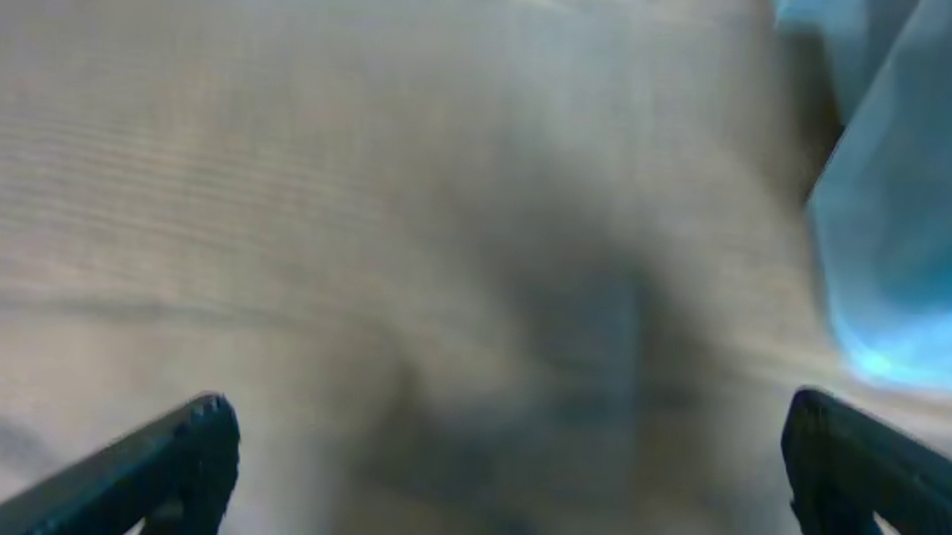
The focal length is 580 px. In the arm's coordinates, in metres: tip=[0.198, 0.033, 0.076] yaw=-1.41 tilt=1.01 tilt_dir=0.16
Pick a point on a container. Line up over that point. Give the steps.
Container: at (936, 165)
Where the gripper would land: (496, 487)
Gap right in the picture ≈ 0.104 m
Gap up in the picture ≈ 0.059 m
Picture right, in the arm's axes = (cos(yaw), sin(yaw)) = (cos(-1.41), sin(-1.41)) = (0.160, -0.987)
Picture up, in the arm's axes = (-sin(yaw), cos(yaw)) = (0.987, 0.160)
Move = gap right · picture right + gap up · picture up = 0.104 · (0.160, -0.987) + 0.059 · (0.987, 0.160) = (0.075, -0.093) m
Target = tip + move = (0.198, 0.033) + (0.075, -0.093) = (0.273, -0.060) m
Length of the move = √(0.075² + (-0.093)²) = 0.119 m
Lined up before the move (within 0.02 m)? 0.119 ≥ 0.02, so no
